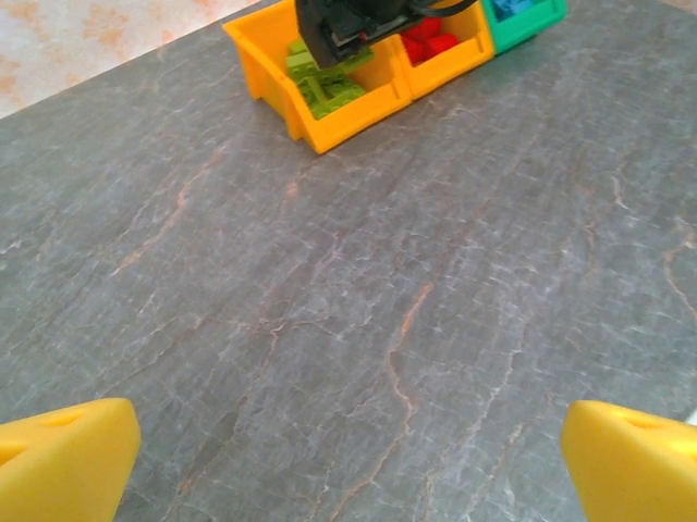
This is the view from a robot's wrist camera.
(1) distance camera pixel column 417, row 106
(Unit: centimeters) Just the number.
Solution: 48.4
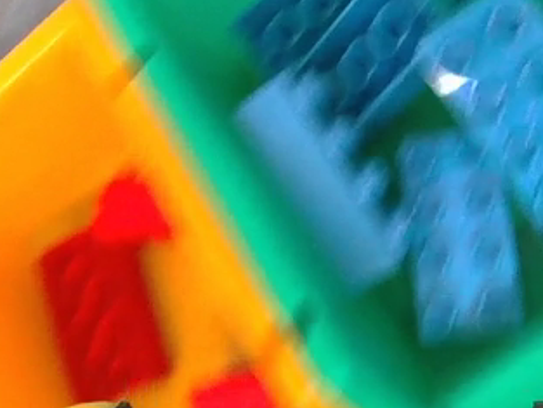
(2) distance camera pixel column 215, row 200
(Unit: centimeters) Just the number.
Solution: 18.2
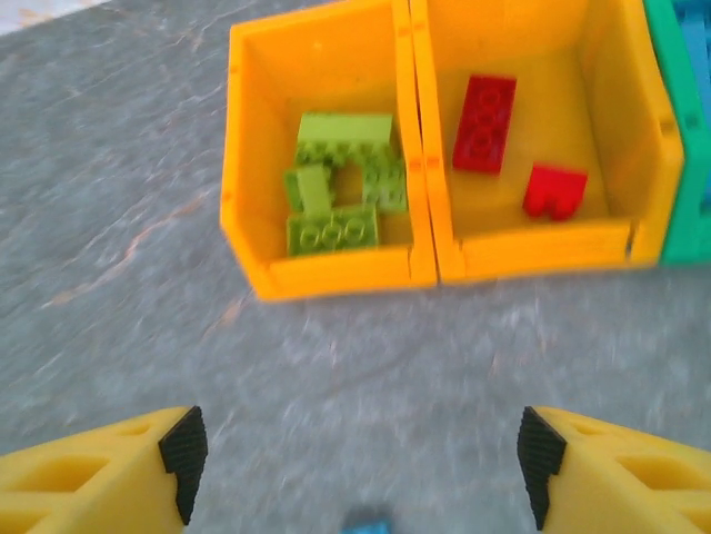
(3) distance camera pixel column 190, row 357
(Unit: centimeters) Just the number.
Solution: 32.8
